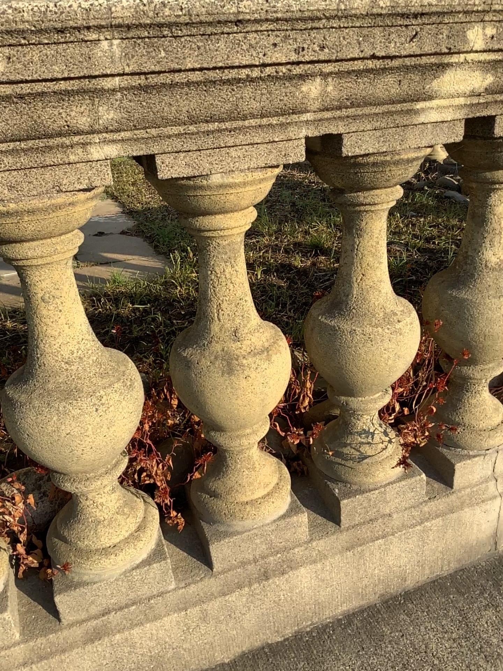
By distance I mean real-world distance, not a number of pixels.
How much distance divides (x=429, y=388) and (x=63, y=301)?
29.8 inches

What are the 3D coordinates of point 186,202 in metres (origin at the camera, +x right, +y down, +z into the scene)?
(-0.09, -0.17, 0.76)

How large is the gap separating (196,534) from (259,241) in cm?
146

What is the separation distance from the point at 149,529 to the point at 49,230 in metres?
0.53

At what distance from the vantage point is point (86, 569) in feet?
2.95

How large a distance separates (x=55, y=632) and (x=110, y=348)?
0.51 metres

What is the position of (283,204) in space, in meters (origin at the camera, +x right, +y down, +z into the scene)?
(0.17, -0.65, 2.92)

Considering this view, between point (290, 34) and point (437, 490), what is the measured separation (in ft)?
2.92

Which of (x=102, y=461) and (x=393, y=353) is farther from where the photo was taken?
(x=393, y=353)

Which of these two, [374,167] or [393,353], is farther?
[393,353]

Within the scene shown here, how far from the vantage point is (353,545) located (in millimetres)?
1057

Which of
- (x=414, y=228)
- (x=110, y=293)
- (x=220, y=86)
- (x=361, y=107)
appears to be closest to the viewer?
(x=220, y=86)

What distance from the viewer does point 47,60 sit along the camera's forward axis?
55 cm

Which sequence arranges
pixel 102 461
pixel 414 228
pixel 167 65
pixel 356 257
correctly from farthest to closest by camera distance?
1. pixel 414 228
2. pixel 356 257
3. pixel 102 461
4. pixel 167 65

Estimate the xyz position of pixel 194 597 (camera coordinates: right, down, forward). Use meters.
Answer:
(-0.10, 0.47, 0.96)

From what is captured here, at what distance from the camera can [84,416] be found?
0.78 m

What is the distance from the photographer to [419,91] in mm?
727

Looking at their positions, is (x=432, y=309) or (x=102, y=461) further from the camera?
(x=432, y=309)

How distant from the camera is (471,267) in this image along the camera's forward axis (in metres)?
1.00

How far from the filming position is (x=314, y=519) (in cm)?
104

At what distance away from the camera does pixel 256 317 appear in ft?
3.08

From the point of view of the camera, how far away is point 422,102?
2.44 ft

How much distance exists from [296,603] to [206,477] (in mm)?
298
